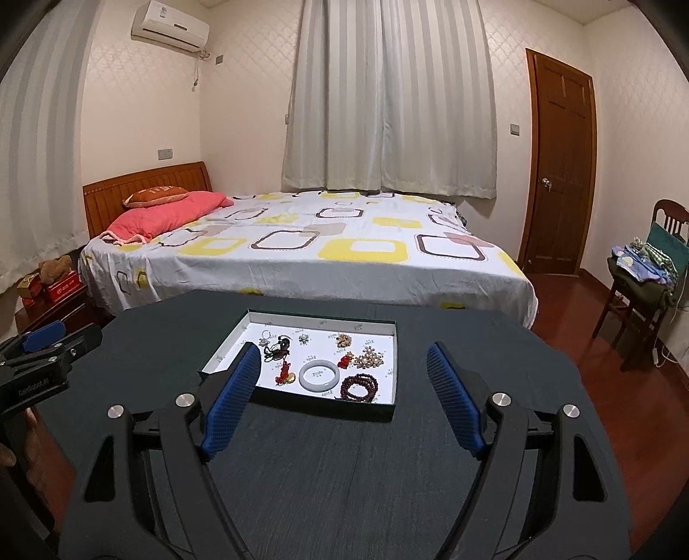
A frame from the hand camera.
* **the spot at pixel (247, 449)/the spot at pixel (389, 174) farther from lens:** spot at pixel (389, 174)
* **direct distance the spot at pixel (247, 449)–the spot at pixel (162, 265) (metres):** 0.82
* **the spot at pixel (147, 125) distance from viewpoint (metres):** 1.34
